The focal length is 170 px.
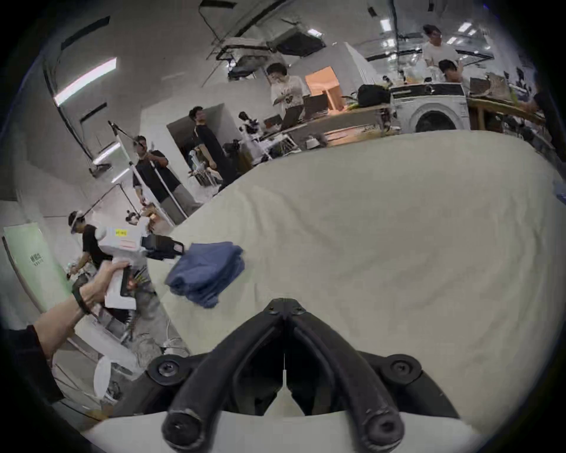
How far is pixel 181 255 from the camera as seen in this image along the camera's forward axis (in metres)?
0.39

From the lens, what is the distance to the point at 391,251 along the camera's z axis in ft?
0.71

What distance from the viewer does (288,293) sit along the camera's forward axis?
242 millimetres

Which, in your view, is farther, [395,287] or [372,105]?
[372,105]

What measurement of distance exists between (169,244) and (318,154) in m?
0.83

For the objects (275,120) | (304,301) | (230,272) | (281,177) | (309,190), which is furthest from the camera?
(275,120)

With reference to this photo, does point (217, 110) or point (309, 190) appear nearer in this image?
point (309, 190)

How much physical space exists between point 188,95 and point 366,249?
17.594 ft

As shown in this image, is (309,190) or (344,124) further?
(344,124)

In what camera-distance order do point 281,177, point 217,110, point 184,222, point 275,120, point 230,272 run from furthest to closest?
point 275,120
point 217,110
point 184,222
point 281,177
point 230,272

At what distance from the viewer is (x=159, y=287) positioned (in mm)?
418

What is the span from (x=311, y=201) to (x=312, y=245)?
0.17 m

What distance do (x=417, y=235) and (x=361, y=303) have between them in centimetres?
14.4

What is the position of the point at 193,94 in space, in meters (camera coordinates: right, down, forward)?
(-2.480, -3.645, 3.238)

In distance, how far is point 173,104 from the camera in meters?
2.96

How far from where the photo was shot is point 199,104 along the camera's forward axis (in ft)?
11.23

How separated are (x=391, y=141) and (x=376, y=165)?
0.37 m

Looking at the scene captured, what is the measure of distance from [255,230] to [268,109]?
5.98 m

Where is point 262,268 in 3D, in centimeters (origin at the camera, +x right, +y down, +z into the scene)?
(-3.8, 7.9, 30.8)

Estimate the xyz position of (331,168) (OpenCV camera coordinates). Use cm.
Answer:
(18.3, -22.2, 59.7)

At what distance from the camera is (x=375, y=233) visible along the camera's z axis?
25.8 cm

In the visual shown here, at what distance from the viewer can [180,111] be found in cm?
314.0

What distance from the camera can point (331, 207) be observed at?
1.242 feet
